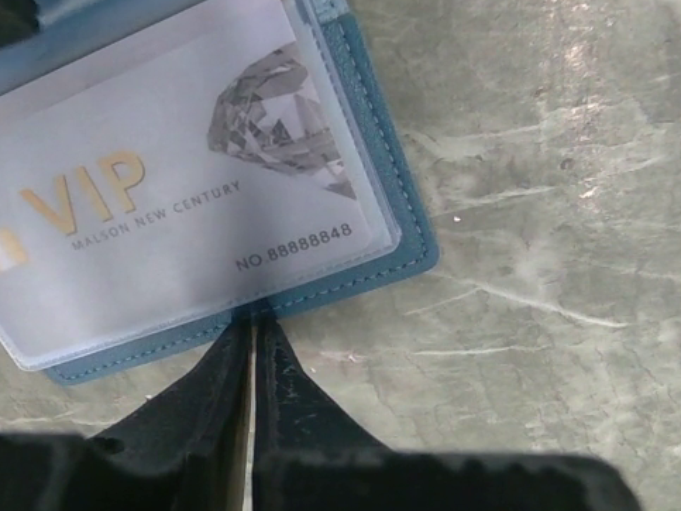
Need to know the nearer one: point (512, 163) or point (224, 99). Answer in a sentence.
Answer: Pretty sure it's point (224, 99).
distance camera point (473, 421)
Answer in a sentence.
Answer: I'd estimate 0.168m.
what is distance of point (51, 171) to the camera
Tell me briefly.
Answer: Depth: 0.114m.
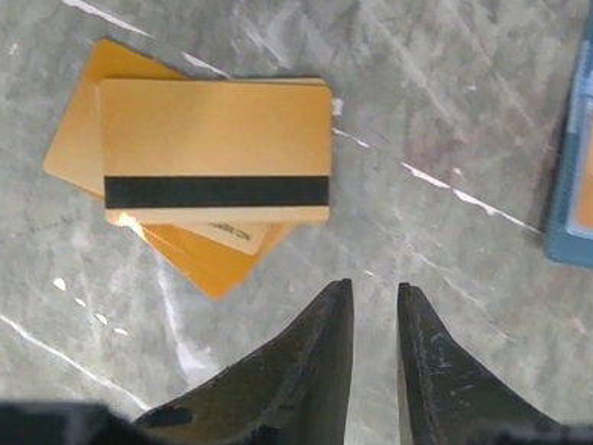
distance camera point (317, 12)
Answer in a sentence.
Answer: I'd estimate 0.264m.
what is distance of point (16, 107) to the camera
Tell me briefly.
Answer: Depth: 0.258m.
